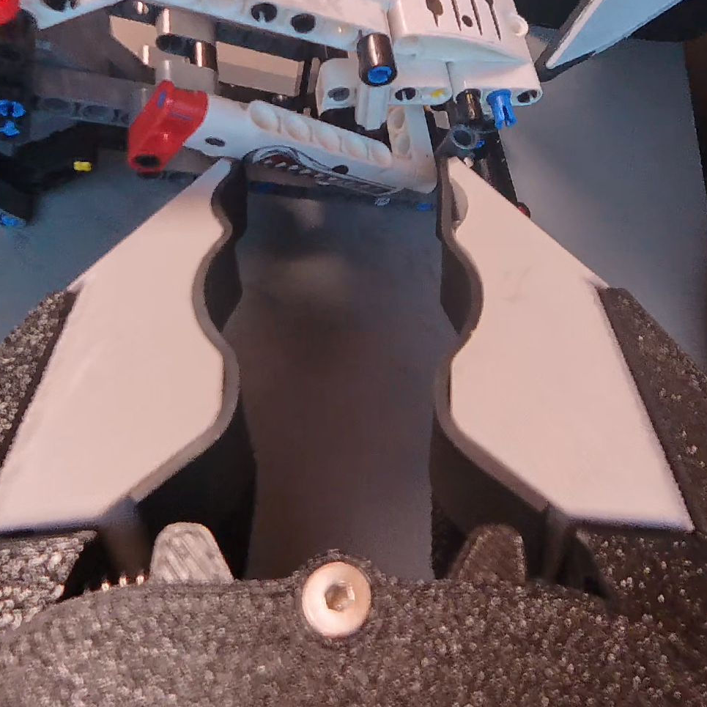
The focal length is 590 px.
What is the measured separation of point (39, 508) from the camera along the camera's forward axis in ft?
0.223

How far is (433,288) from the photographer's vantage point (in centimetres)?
19.4

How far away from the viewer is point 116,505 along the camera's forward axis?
0.068 meters

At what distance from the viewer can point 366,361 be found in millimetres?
180

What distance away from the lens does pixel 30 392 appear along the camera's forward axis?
0.079 meters

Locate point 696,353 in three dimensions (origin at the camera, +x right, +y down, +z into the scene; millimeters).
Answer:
(131, -4, 230)

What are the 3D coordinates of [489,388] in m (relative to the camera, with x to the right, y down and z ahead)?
(0.018, 0.003, 0.080)

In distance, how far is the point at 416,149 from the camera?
142 millimetres

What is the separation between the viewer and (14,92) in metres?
0.101

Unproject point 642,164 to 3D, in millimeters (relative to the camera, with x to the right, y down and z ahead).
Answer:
(129, -86, 249)

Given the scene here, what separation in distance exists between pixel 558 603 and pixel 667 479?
2.3 cm

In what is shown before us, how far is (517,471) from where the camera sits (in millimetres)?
72

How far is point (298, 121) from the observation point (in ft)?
0.397
